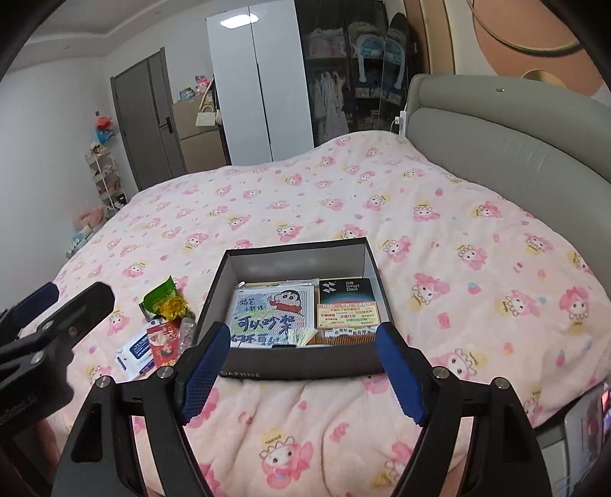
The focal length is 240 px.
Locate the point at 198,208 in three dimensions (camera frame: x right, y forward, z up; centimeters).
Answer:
(-43.9, 91.6, 22.2)

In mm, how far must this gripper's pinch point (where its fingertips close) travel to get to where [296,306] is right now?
302

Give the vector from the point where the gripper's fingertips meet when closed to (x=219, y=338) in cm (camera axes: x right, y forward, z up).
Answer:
(-3.9, -3.1, 0.2)

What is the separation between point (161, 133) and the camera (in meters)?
2.115

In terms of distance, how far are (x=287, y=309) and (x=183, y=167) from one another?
2725mm

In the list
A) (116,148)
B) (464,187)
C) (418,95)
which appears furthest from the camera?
(116,148)

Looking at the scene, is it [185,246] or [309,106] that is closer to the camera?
[185,246]

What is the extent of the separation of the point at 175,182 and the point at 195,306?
1052 millimetres

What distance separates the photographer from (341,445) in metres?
0.241

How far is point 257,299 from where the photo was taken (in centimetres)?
45.3

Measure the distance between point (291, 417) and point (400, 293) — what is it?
30.8 cm

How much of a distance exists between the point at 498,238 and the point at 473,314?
9.86 inches

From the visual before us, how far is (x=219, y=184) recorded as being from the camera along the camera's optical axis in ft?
3.474

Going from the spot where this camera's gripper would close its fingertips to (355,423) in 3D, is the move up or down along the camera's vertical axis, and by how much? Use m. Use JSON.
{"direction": "down", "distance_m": 0.190}

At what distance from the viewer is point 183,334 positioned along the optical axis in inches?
16.60

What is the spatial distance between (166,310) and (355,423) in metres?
0.444

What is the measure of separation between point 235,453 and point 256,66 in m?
2.263

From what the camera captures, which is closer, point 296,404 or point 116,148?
point 296,404

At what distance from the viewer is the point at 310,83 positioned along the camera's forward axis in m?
1.607

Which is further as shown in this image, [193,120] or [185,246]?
[193,120]

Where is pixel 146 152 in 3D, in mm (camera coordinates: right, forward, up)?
(-1949, 2236, 1355)

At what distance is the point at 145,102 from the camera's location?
1.832 m

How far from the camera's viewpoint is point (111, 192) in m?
1.913

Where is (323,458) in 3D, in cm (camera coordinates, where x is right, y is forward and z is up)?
(2.9, 22.9, -26.1)

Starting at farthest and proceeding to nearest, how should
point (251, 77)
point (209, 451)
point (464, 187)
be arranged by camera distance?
point (251, 77) > point (464, 187) > point (209, 451)

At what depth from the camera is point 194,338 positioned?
0.320 meters

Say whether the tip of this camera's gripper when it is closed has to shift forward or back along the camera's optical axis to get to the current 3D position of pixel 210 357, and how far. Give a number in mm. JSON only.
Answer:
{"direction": "back", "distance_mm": 44}
